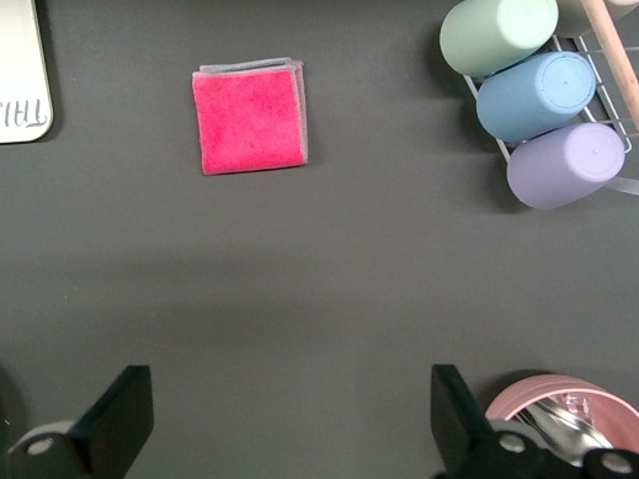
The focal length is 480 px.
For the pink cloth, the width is 11.9 centimeters.
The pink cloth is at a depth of 53.2 centimeters.
